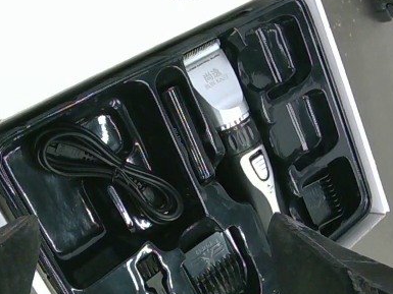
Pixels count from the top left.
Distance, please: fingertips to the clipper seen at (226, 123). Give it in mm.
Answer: 147
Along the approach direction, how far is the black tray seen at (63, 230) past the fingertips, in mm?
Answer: 61
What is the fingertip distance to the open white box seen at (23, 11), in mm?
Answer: 128
